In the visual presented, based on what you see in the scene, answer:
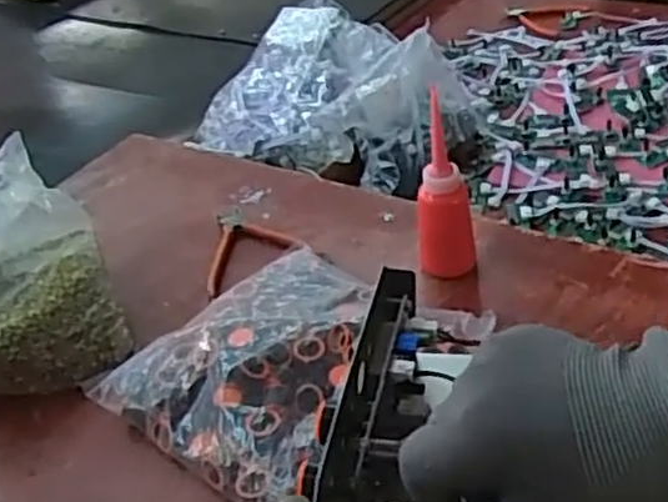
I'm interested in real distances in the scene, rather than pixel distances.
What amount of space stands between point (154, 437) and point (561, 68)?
0.806 meters

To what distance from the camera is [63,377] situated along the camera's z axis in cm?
65.3

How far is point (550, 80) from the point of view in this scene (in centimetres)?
111.8

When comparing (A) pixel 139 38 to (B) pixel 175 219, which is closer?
(B) pixel 175 219

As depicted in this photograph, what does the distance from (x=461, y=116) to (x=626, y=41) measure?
1.122 ft

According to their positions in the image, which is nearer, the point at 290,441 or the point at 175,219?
the point at 290,441

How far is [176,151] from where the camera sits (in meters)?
0.928

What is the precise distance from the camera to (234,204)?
2.764 ft

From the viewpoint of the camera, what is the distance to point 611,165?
36.58 inches

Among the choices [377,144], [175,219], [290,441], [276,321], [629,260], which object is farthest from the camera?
[377,144]

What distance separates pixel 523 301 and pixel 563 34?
0.724m

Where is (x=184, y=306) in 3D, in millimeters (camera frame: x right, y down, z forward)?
(-132, 49, 737)

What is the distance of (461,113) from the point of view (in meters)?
1.032

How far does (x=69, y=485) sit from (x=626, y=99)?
0.792 meters

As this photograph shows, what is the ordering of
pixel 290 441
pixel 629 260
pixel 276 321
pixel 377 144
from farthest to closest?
pixel 377 144, pixel 629 260, pixel 276 321, pixel 290 441

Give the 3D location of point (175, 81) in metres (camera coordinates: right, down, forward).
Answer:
(-0.232, -0.249, 1.208)

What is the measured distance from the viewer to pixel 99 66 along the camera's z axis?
1.308 m

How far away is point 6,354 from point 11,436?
6.0cm

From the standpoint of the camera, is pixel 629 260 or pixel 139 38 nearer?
pixel 629 260

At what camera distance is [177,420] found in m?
0.580

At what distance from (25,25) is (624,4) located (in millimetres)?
1037

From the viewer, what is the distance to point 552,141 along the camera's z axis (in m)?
0.991

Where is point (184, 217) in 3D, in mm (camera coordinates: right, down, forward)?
(-149, -34, 831)
